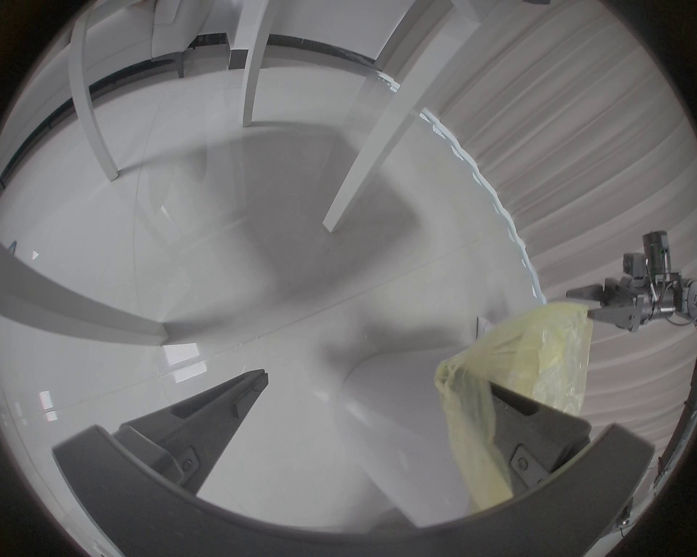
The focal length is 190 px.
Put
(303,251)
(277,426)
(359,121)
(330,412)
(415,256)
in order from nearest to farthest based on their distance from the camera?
(277,426)
(330,412)
(303,251)
(415,256)
(359,121)

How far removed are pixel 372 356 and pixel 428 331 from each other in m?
0.15

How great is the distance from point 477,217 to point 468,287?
1.362 ft

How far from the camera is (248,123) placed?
1.151 ft

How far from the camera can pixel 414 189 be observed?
1.742 feet

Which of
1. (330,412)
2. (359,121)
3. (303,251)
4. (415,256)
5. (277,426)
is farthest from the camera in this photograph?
(359,121)

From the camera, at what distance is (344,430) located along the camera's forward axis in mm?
248

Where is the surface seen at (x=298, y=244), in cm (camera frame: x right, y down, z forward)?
(-8.5, -6.1, 31.8)

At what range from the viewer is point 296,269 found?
303mm

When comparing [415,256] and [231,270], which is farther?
[415,256]

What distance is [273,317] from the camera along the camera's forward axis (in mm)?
265

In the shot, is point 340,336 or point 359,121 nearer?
point 340,336

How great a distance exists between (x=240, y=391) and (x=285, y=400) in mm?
207

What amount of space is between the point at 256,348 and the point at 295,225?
0.706 ft

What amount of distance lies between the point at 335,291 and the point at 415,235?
0.888 ft

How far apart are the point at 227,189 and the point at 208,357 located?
0.29 m

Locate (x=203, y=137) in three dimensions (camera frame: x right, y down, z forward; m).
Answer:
(-0.333, -0.327, 0.298)

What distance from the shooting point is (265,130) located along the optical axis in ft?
1.23

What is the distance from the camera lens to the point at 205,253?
0.25 m

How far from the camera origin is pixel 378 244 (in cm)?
39.1

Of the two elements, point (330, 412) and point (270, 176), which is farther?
point (270, 176)

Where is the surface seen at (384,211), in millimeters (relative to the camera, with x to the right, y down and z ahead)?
(88, -164, 435)

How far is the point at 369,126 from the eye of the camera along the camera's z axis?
579 mm
